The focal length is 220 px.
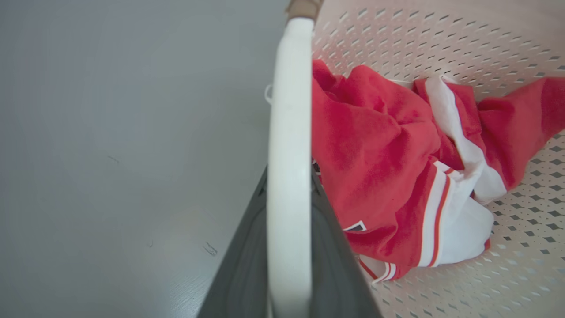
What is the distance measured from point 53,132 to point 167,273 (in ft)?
0.838

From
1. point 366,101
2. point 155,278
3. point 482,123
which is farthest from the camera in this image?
point 155,278

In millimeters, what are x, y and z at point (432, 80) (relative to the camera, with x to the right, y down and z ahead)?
(150, -72, 209)

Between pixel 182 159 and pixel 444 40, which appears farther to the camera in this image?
pixel 182 159

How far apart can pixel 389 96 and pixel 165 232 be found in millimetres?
329

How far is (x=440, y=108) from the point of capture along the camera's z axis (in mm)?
200

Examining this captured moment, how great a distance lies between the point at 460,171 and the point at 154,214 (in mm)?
370

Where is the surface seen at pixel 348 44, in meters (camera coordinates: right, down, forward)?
(0.055, -0.088, 0.175)

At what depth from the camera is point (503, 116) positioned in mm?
198

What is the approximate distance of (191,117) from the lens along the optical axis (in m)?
0.335

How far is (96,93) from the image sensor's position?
0.996ft

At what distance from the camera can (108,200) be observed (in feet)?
0.962

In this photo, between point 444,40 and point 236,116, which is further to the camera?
point 236,116

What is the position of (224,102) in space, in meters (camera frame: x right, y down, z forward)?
(-0.092, -0.081, 0.350)

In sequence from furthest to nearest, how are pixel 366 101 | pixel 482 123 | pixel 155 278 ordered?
1. pixel 155 278
2. pixel 482 123
3. pixel 366 101

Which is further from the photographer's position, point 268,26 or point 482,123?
point 268,26

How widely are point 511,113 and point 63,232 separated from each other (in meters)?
0.538

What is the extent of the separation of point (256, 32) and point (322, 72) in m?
0.285

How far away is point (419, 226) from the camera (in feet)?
0.545

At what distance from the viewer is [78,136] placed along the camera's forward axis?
0.292 meters

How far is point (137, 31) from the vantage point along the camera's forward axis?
32.8 centimetres

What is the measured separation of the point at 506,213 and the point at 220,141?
36.5 centimetres

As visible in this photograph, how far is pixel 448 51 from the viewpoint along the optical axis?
186 mm
